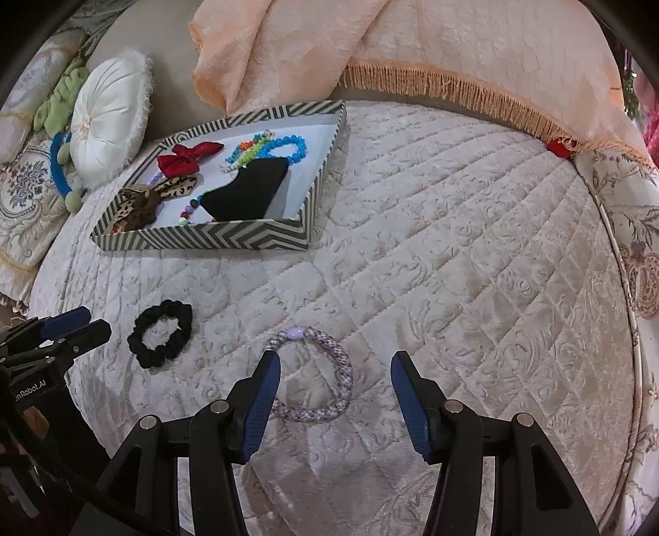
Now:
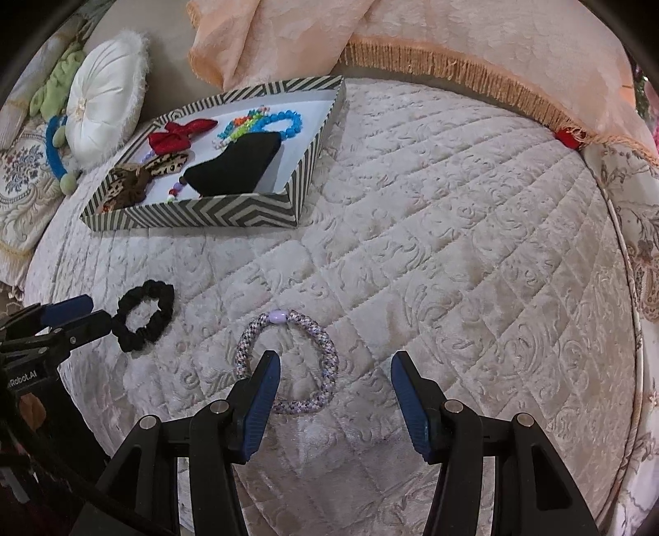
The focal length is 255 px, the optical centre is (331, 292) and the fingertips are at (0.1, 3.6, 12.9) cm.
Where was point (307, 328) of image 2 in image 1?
[323, 342]
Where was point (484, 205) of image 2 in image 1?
[480, 222]
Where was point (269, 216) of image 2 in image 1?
[282, 240]
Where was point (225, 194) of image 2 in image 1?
[241, 219]
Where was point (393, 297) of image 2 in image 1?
[400, 312]
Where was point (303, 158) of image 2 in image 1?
[313, 185]
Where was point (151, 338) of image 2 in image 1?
[170, 355]
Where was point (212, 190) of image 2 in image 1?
[228, 215]
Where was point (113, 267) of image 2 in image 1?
[126, 286]
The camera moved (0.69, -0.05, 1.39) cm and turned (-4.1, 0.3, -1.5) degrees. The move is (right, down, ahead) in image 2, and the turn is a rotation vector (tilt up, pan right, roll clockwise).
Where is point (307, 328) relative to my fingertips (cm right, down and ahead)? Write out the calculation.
In image 1: (323, 342)
Lens distortion: small
Corrected for the turn = (323, 342) rotated by (4.1, -0.3, 1.5) degrees = (321, 323)
Disparity in x = 321 - 307 = 14 px
Pixels from centre = 321 - 331 = -10 px
Depth = (focal length * move right - pixels from centre * move ahead) / disparity = (255 * 0.69 - (-10) * 1.39) / 14 = (175.95 - (-13.9)) / 14 = 189.85 / 14 = 13.6 cm
Right of the camera = (x - centre x) * depth / focal length = (307 - 331) * 13.6 / 255 = -1.3 cm
Down from the camera = (y - centre y) * depth / focal length = (328 - 292) * 13.6 / 255 = 1.9 cm
From the fingertips = (right, down, depth) - fingertips = (-1.3, 1.9, 13.6) - (0.1, 3.6, 12.9) = (-1.4, -1.7, 0.7) cm
If I closed now, would that point be between the fingertips? maybe
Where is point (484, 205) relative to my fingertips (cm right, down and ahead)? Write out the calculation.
In image 1: (480, 222)
Lens distortion: too large to triangulate
Depth: about 16.5 cm
Right of the camera: about 12.0 cm
Down from the camera: about -6.8 cm
From the fingertips = (right, down, depth) - fingertips = (12.0, -6.8, 16.5) - (0.1, 3.6, 12.9) = (11.9, -10.4, 3.6) cm
If I closed now, would that point be between the fingertips? no
